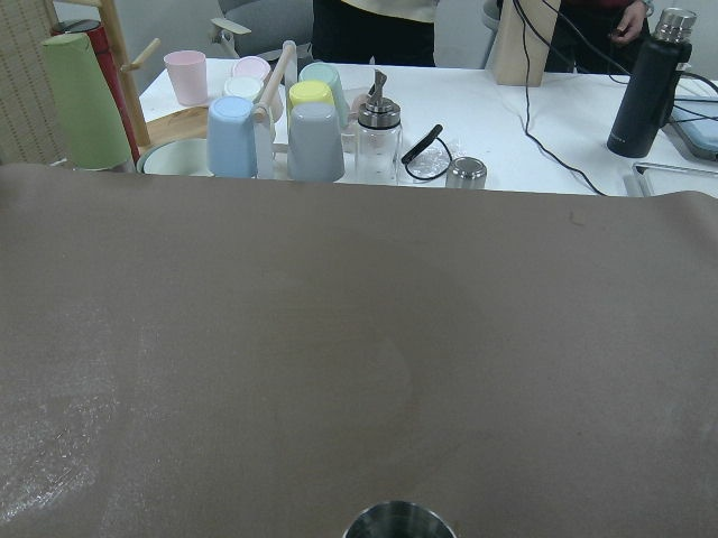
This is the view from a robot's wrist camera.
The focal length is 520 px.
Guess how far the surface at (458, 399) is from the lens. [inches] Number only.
15.2
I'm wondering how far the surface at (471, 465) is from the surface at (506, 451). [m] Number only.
0.028
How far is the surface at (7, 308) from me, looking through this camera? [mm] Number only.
446
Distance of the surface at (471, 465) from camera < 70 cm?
yes
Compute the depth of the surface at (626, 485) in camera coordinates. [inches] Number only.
13.4
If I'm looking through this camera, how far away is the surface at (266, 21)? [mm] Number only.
1962
